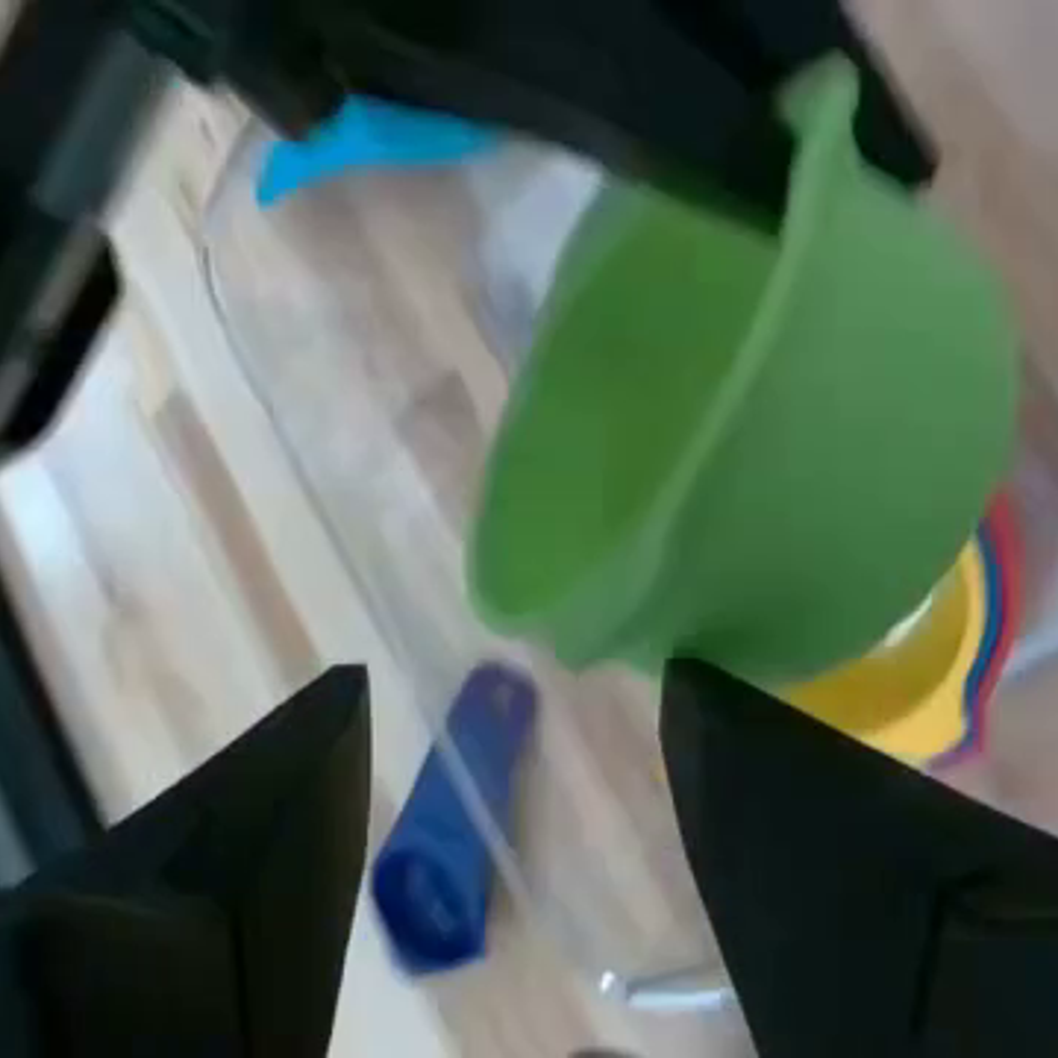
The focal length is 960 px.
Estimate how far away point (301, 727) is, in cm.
8.6
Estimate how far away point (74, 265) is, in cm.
12.1
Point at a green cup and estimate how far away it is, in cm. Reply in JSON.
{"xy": [756, 442], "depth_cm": 9.4}
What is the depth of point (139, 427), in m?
0.478
